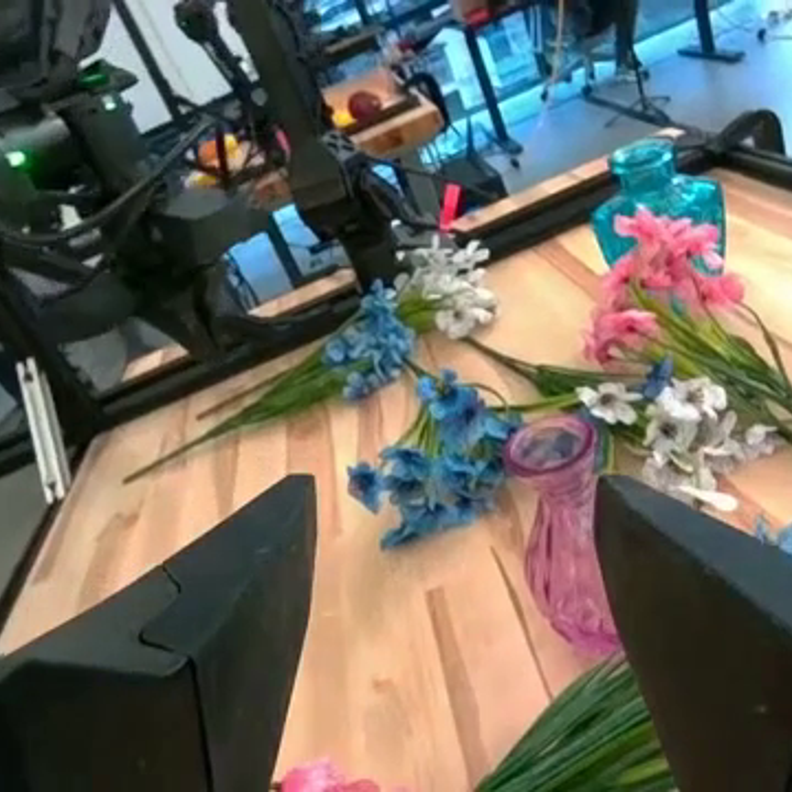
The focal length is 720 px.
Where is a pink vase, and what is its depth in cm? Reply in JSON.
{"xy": [553, 443], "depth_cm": 28.9}
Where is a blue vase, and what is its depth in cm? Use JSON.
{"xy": [676, 196], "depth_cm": 48.0}
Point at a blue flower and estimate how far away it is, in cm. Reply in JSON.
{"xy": [361, 476], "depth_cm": 42.1}
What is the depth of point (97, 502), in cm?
65.1
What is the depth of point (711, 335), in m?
0.435
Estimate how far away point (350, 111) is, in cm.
198.8
